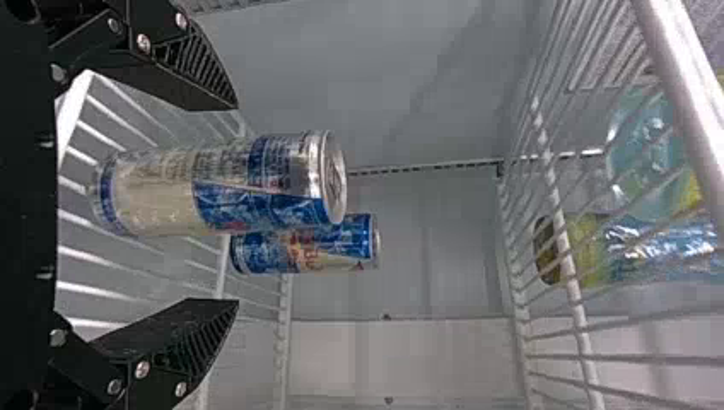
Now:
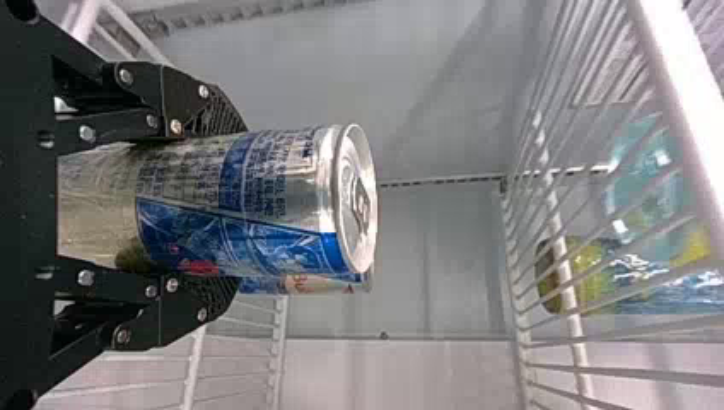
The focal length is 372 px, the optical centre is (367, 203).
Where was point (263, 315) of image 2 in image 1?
[270, 297]
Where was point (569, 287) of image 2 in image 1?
[567, 256]
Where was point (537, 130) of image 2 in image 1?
[535, 113]
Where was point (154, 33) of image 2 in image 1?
hidden
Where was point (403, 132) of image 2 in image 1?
[406, 117]
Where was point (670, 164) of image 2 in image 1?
[663, 127]
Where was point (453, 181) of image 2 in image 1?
[451, 167]
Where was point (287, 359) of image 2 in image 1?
[293, 341]
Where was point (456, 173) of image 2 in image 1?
[455, 158]
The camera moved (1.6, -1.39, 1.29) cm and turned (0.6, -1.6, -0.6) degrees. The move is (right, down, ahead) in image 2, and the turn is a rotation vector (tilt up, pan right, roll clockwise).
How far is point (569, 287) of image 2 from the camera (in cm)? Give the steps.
Same point in image 1: (567, 256)
Lens distortion: small
Corrected for the turn = (567, 256) rotated by (-0.6, 1.6, 0.6) degrees = (580, 263)
Shift in y = 263 − 287 = -24 px
Pixels from centre = 263 − 203 = 60 px
Depth = (focal length × move down − pixels from centre × move ahead) ÷ shift = (372 × (-1.39) − 60 × 1.29) ÷ (-24) = (-517.08 − 77.4) ÷ (-24) = -594.48 ÷ (-24) = 24.8 cm
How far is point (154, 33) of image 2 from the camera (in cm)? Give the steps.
Same point in image 1: hidden, so can't triangulate
Depth ≈ 25.8 cm
